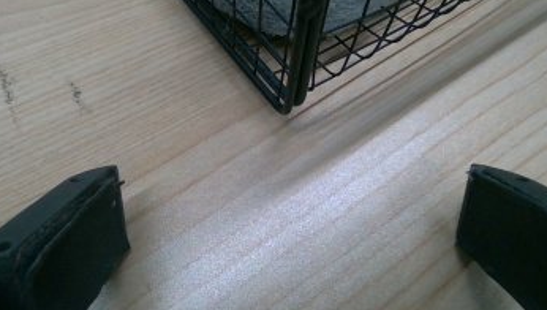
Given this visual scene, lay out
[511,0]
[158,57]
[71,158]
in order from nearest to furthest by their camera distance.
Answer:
[71,158] → [158,57] → [511,0]

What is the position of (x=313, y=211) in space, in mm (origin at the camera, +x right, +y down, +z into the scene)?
(12, 17, 104)

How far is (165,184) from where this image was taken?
0.10m

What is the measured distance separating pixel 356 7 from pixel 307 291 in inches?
3.68

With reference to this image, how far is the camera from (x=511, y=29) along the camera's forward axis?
14.2 centimetres

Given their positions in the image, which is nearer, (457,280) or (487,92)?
(457,280)

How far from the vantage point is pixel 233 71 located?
0.13 meters

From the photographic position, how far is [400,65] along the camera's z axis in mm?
131

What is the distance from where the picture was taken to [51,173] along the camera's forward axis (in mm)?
105

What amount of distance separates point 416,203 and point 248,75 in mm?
70

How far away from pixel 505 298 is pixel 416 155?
4.6 cm

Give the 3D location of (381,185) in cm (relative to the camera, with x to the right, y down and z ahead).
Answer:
(3.4, 1.0, 10.9)

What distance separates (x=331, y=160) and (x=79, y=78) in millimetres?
95

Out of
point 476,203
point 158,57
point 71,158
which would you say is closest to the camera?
point 476,203

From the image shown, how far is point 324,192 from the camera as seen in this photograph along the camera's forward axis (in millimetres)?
107

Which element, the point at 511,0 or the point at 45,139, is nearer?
the point at 45,139

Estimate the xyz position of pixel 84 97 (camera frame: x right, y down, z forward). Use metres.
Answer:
(-0.067, -0.021, 0.119)

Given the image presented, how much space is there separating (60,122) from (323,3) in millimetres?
95

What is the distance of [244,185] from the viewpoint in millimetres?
106

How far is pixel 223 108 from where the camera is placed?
0.12m

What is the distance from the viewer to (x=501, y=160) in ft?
0.38

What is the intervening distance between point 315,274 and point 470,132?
72 mm
